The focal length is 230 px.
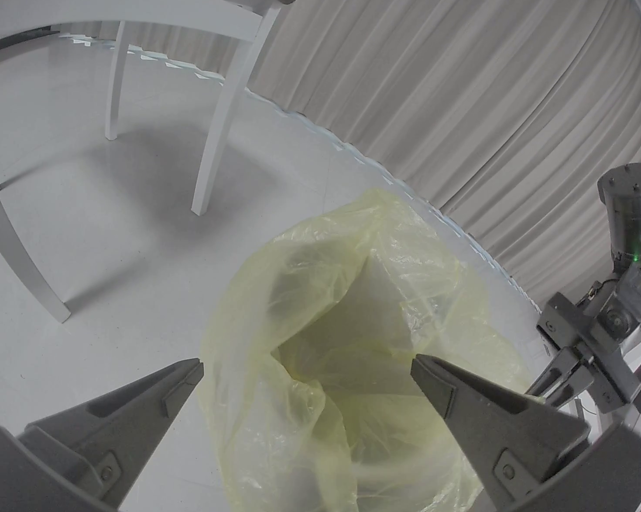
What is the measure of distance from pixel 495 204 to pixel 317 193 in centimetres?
144.1

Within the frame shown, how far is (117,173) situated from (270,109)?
991 millimetres

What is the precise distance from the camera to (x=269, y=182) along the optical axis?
66.6 cm

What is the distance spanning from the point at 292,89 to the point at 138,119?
85.4 centimetres

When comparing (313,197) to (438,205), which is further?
(438,205)

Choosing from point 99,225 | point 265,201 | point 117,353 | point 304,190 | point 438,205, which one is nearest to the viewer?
point 117,353

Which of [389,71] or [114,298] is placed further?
[389,71]

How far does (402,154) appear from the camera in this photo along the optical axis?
1.313 meters

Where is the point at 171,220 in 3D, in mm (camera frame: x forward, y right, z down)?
(405, -306, -73)

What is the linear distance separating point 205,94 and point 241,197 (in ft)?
2.530

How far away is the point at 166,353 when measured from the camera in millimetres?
276

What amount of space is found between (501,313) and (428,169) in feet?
3.415

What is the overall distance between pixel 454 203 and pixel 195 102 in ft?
5.386

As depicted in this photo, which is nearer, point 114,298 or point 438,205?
point 114,298

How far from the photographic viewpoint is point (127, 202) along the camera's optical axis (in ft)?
1.189

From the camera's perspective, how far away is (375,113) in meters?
1.148

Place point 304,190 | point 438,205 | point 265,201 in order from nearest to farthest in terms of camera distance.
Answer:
point 265,201
point 304,190
point 438,205

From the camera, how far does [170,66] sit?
0.910 meters

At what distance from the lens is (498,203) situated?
4.563 ft

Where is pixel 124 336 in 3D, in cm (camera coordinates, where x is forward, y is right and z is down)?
(25.1, -28.6, 12.2)

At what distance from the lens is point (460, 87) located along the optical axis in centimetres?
96.6

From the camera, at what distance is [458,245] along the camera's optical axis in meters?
1.434

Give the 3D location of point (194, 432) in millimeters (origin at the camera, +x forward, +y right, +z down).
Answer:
(234, -168, 247)
